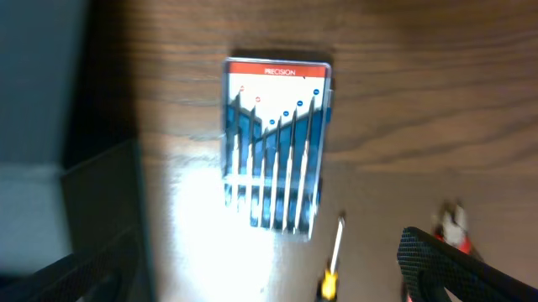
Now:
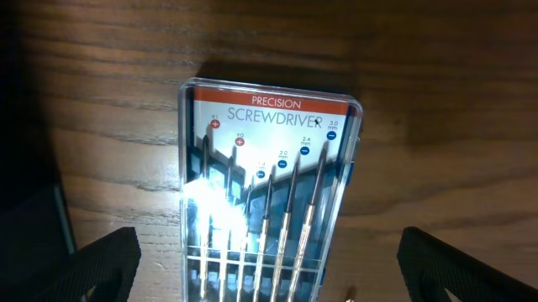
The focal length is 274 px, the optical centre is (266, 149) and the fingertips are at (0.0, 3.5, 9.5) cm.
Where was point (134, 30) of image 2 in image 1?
[193, 33]
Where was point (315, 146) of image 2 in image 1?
[306, 100]
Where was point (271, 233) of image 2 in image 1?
[281, 164]
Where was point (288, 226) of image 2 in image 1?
[292, 158]
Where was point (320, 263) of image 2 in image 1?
[316, 187]
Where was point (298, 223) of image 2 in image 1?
[299, 155]
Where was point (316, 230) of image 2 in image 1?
[311, 161]
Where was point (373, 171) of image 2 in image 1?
[346, 117]
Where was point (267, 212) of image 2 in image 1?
[277, 150]
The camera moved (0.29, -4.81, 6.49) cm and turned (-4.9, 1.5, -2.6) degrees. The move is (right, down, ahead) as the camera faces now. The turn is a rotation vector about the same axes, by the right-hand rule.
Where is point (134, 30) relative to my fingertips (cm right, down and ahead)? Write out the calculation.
Match in image 1: (193, 33)
Lens distortion: small
Corrected for the turn = (193, 33) rotated by (4.9, -1.5, 2.6) degrees = (188, 0)
Shift in x = 188 - 134 = 54 px
Pixels from centre = 188 - 266 = -78 px
Depth = (focal length * move right - pixels from centre * move ahead) / shift = (274 * 0.29 - (-78) * 6.49) / 54 = (79.46 - (-506.22)) / 54 = 585.68 / 54 = 10.8 cm
Right of the camera = (x - centre x) * depth / focal length = (134 - 266) * 10.8 / 274 = -5.2 cm
Down from the camera = (y - centre y) * depth / focal length = (30 - 149) * 10.8 / 274 = -4.7 cm
Offset = (right, down, depth) - fingertips = (-5.2, -4.7, 10.8) - (0.0, 3.5, 9.5) = (-5.2, -8.2, 1.3) cm
Is that point where the fingertips would close? no
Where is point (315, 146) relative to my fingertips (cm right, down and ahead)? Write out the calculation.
Match in image 1: (306, 100)
Lens distortion: small
Corrected for the turn = (306, 100) rotated by (4.9, -1.5, 2.6) degrees = (302, 77)
Shift in y = 77 - 146 = -69 px
Pixels from centre = 77 - 149 = -72 px
Depth = (focal length * move down - pixels from centre * move ahead) / shift = (274 * (-4.81) - (-72) * 6.49) / (-69) = (-1317.94 - (-467.28)) / (-69) = -850.66 / (-69) = 12.3 cm
Right of the camera = (x - centre x) * depth / focal length = (315 - 266) * 12.3 / 274 = 2.2 cm
Down from the camera = (y - centre y) * depth / focal length = (146 - 149) * 12.3 / 274 = -0.1 cm
Offset = (right, down, depth) - fingertips = (2.2, -0.1, 12.3) - (0.0, 3.5, 9.5) = (2.2, -3.6, 2.8) cm
Is that point where the fingertips would close? no
